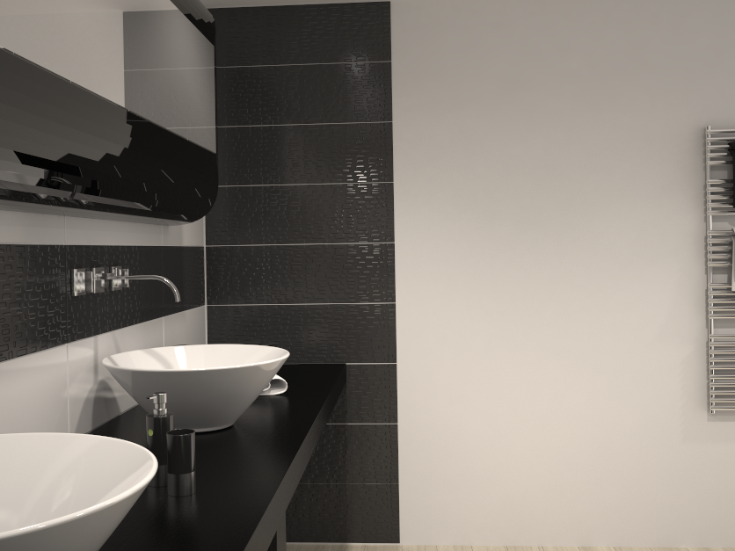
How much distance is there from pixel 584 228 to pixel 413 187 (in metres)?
0.80

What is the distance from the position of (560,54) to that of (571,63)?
7 cm

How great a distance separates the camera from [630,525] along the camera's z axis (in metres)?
3.60

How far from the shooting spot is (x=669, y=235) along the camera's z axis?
3548 millimetres

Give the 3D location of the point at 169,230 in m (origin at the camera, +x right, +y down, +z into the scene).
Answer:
(-0.80, -0.18, 3.12)

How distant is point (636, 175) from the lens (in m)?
3.54

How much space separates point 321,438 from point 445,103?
166 cm

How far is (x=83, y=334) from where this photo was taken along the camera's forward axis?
2.29 meters

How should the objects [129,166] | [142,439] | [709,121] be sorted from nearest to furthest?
[129,166]
[142,439]
[709,121]

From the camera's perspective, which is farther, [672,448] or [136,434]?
[672,448]

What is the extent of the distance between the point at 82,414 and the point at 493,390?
76.8 inches

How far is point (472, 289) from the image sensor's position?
360 centimetres

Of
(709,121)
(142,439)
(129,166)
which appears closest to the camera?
(129,166)

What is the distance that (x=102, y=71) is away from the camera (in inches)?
69.9

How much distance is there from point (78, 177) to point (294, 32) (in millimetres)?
2051

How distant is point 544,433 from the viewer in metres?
3.61

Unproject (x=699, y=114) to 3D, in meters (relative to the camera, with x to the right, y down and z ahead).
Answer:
(1.50, -0.73, 3.52)

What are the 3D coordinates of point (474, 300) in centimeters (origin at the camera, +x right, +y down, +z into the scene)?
(49, 12, 360)

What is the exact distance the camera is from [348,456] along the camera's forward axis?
144 inches

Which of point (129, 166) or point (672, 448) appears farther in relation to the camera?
point (672, 448)

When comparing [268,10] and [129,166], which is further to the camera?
[268,10]

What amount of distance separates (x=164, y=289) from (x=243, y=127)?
967 millimetres

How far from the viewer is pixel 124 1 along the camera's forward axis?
75.5 inches
